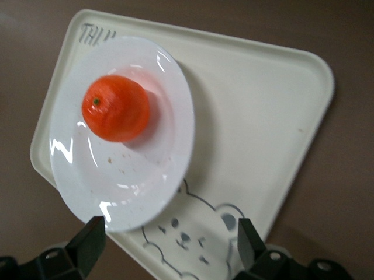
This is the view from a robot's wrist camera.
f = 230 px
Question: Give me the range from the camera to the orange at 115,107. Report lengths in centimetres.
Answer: 21.9

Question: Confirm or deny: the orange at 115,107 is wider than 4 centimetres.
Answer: Yep

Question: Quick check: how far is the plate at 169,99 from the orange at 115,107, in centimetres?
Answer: 5.6

